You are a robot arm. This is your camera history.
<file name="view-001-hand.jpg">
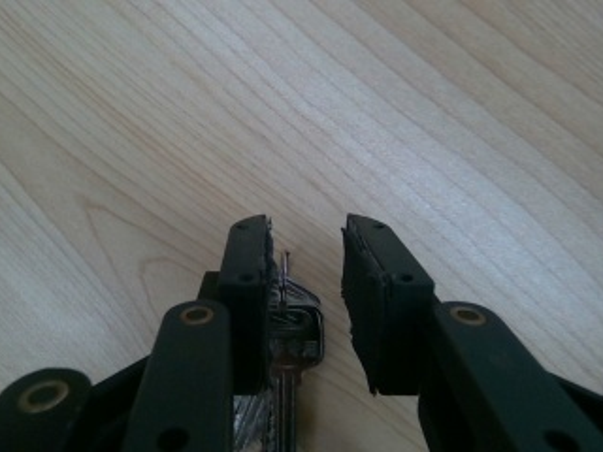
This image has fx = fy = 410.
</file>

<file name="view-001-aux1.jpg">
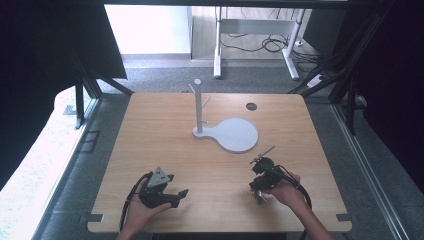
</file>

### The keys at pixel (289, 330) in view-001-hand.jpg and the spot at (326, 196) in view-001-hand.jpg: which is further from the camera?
Probably the spot at (326, 196) in view-001-hand.jpg.

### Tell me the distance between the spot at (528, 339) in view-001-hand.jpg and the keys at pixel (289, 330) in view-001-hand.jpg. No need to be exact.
They're about 8 centimetres apart.

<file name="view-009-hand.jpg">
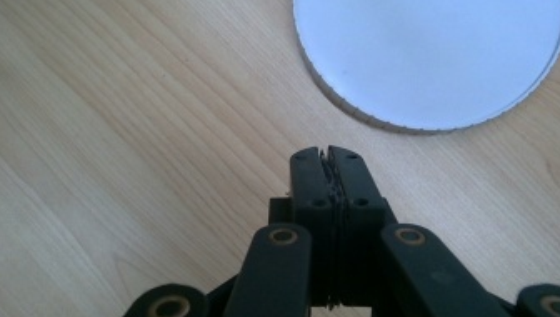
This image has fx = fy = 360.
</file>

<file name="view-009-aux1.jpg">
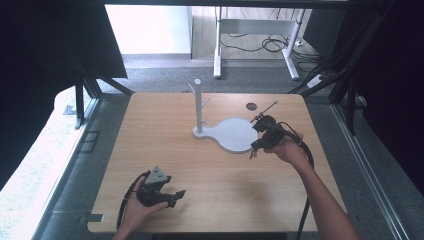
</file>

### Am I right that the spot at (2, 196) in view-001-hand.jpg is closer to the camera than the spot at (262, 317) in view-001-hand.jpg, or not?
No.

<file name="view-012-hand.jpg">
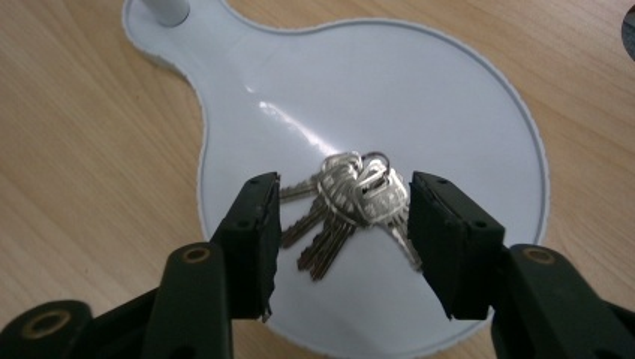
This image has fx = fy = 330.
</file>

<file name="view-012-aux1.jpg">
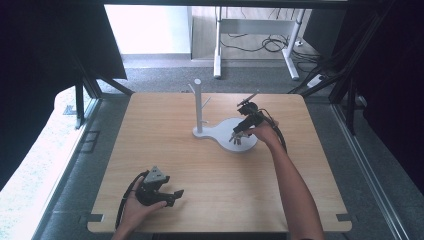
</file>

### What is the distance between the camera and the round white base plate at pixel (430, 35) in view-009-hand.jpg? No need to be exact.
I'd say 22 centimetres.

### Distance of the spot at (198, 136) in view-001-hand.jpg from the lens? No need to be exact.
Estimated at 14 centimetres.

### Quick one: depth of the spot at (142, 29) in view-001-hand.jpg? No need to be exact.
Roughly 14 centimetres from the viewpoint.

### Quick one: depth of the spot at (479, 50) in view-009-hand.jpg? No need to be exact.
About 22 centimetres.

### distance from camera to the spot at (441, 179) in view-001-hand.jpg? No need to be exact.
Roughly 13 centimetres.

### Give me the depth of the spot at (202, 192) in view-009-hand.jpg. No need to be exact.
Looks like 24 centimetres.

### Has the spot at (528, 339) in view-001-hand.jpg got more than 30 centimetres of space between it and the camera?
No.

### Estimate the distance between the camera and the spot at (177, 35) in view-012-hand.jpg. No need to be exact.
Close to 18 centimetres.

